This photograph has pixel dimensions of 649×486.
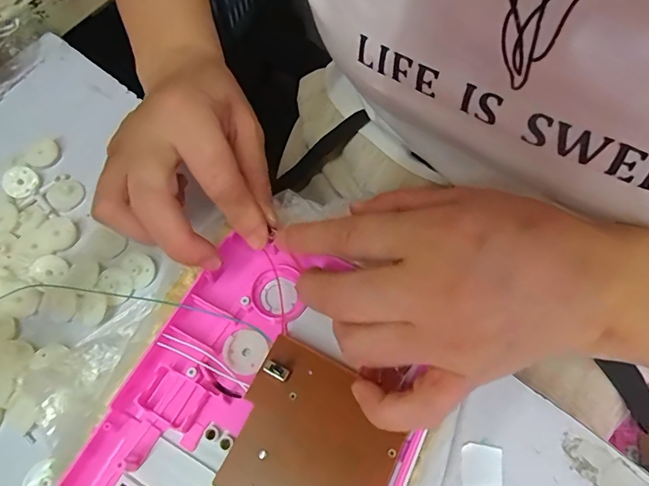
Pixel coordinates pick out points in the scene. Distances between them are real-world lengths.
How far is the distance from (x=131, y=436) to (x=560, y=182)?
0.23m

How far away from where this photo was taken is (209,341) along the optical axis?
9.39 inches

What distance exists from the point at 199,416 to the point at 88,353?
0.282 ft

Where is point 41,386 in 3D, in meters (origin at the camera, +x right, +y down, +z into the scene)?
(-0.159, 0.080, 0.249)

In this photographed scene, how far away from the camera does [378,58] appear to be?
216 mm

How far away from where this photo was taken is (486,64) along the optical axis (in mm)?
188

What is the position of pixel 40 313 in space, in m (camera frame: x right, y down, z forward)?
(-0.178, 0.044, 0.274)

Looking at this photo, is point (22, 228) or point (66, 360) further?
point (22, 228)

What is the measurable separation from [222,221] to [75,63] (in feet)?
0.64

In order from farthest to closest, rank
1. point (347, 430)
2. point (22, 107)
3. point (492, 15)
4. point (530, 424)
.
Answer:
point (22, 107), point (530, 424), point (347, 430), point (492, 15)

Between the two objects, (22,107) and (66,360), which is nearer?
(66,360)

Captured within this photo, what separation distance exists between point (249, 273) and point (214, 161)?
71 millimetres

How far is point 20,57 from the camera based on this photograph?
1.173 feet

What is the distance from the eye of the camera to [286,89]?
1067mm

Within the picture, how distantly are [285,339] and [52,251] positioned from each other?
176 mm

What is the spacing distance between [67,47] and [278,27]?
2.369 feet

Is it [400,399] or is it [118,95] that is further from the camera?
[118,95]

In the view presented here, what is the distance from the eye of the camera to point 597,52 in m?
0.16

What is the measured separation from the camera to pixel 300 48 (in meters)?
1.05

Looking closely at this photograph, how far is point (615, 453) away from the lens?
0.25 metres

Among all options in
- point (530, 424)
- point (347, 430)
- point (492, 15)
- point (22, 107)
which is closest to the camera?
point (492, 15)

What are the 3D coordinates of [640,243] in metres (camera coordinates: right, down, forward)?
(0.130, 0.000, 0.197)

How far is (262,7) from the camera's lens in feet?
3.16
